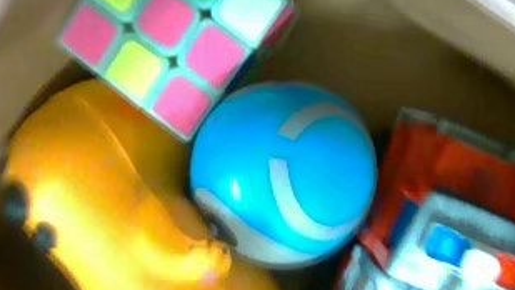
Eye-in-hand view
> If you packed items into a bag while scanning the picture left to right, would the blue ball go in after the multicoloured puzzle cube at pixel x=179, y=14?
Yes
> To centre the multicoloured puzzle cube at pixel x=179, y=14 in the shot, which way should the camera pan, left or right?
Left
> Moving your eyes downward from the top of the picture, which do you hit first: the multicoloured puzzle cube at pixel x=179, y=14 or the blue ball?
The multicoloured puzzle cube
